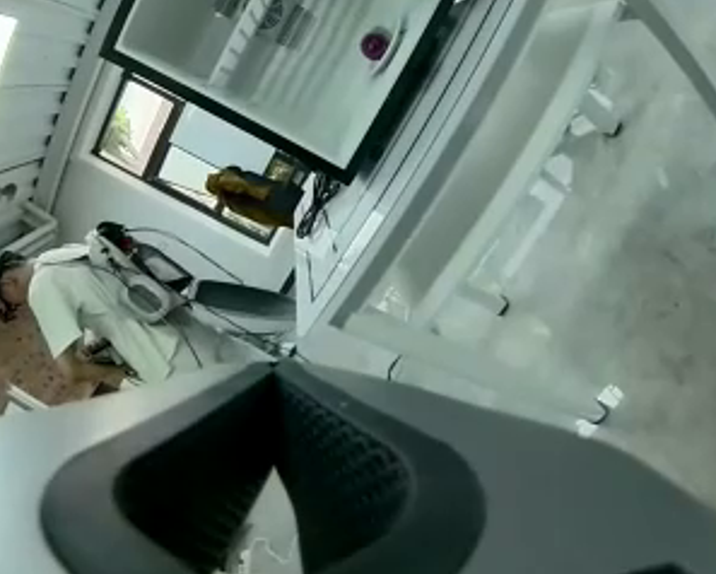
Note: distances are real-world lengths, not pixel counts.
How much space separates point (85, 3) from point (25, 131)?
1.274 meters

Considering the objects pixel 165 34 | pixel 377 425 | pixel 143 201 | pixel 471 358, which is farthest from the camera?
pixel 143 201

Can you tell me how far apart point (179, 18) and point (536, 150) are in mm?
679

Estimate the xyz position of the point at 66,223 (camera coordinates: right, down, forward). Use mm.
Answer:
(-3119, -540, 3112)

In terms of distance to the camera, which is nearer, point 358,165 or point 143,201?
point 358,165

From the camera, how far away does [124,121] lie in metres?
2.873

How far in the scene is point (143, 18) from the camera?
39.9 centimetres

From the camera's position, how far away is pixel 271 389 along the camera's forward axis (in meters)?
0.109

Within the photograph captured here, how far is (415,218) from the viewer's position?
510 millimetres

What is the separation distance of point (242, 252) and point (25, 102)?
2.494 m

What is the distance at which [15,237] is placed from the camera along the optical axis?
2669 millimetres

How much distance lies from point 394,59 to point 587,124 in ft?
3.489

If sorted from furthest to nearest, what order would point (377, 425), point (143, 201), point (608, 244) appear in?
point (143, 201) > point (608, 244) > point (377, 425)

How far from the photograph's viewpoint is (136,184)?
3.115 m

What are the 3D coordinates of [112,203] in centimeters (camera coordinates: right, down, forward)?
(-253.0, -76.4, 315.0)

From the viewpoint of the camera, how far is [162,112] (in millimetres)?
2909

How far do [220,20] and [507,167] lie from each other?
63.1 centimetres

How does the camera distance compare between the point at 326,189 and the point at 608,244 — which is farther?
the point at 608,244

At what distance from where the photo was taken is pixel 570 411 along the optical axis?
86.3cm

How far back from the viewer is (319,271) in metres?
0.624

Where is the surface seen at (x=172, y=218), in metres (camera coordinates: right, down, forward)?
(-1.881, -0.644, 3.345)

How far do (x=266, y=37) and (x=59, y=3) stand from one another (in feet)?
8.917

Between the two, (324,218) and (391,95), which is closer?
(391,95)
